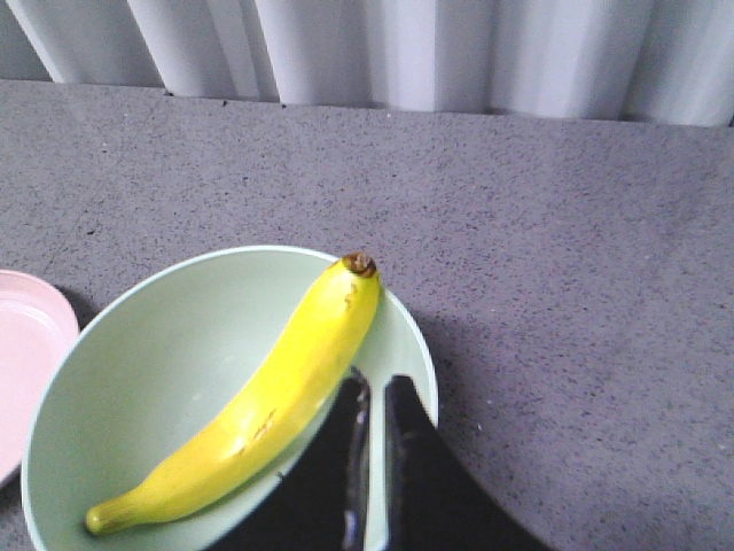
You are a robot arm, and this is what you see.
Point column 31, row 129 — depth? 58.0 cm
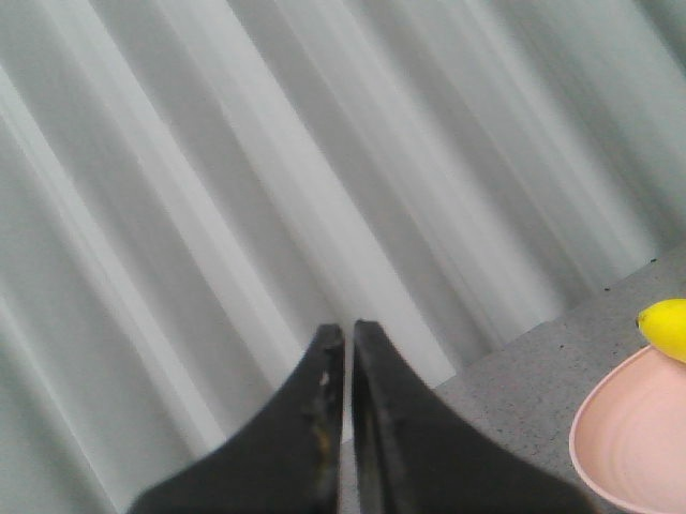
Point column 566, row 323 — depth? 64.5 cm
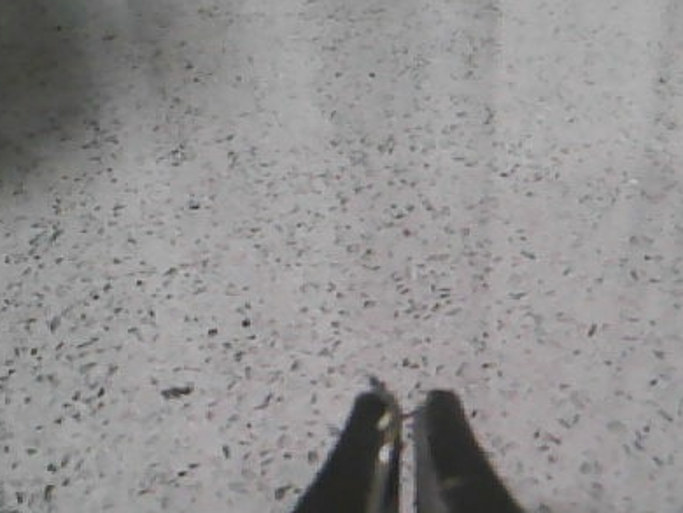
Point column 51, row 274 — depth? 21.6 cm
